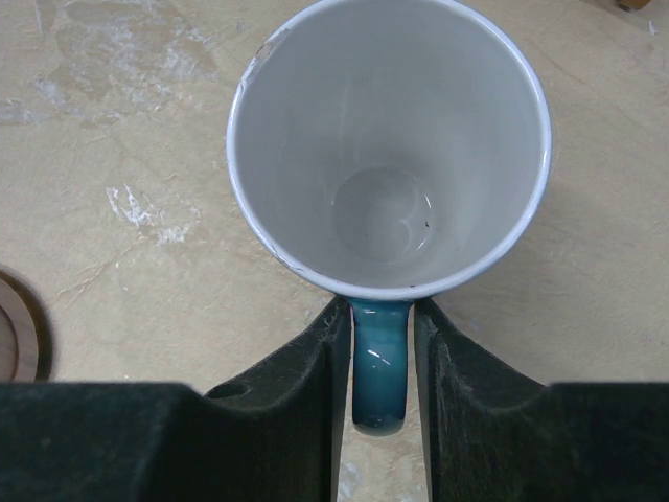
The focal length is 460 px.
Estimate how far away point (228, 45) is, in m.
0.229
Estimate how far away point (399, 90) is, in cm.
15.4
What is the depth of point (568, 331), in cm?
21.9
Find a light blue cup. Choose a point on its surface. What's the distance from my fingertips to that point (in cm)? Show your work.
Where the fingertips would meet: at (382, 305), depth ≈ 15.0 cm
Light blue cup: at (389, 126), depth ≈ 17.5 cm
Forward = object depth − fingertip depth = 17.5 − 15.0 = 2.5 cm
Right of the fingertips ≈ 0.3 cm
Down from the fingertips ≈ -6.6 cm
Total distance = √(forward² + right² + down²) = √(2.5² + 0.3² + (-6.6)²) = 7.1 cm
